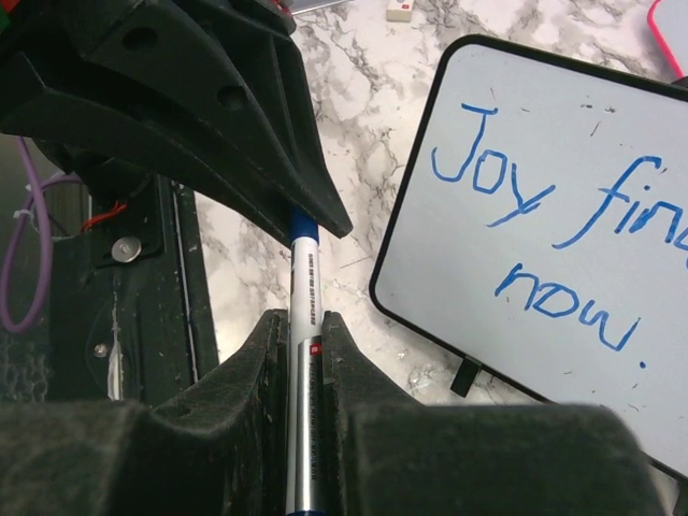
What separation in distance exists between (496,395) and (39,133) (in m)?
0.341

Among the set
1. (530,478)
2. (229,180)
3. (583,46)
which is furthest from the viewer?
(583,46)

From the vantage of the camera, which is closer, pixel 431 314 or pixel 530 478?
pixel 530 478

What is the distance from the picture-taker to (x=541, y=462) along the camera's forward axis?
0.033 metres

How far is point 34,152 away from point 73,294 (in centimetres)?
21.6

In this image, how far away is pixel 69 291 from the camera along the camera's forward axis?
431 mm

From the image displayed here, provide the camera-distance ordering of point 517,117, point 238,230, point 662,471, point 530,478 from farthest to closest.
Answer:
point 238,230, point 662,471, point 517,117, point 530,478

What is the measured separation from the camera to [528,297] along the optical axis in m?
0.314

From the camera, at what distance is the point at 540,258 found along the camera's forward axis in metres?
0.302

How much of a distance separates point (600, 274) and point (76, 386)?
1.331 feet

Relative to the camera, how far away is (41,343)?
40.7 cm

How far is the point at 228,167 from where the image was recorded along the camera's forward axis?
0.156 m

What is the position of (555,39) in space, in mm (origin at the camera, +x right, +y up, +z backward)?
(248, 258, -557)

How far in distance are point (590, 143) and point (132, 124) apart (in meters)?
0.244

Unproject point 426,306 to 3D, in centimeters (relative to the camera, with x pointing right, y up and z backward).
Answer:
(6.2, -3.7, -35.8)

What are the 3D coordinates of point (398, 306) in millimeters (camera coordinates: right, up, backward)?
(42, -38, -371)

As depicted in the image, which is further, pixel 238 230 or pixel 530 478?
pixel 238 230

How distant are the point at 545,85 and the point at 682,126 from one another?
2.79 inches

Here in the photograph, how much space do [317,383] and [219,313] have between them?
0.312 meters

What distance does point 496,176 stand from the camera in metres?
0.300

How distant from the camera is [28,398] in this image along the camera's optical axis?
38.2 cm

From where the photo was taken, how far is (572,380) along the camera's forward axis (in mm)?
316

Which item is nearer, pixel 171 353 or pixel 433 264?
pixel 433 264
